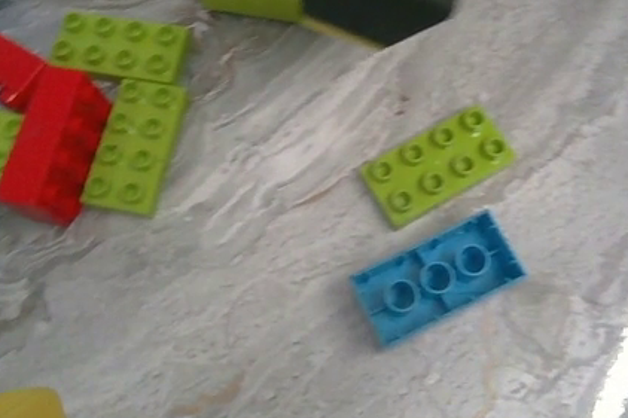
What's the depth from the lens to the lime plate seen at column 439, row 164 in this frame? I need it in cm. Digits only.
26.0
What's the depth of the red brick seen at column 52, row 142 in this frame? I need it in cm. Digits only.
24.4
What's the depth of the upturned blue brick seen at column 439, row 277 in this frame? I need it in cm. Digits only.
23.8
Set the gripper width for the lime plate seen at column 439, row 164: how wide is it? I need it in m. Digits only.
0.033
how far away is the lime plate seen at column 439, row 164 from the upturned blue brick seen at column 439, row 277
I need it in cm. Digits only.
5.2
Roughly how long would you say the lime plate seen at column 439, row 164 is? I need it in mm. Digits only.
65
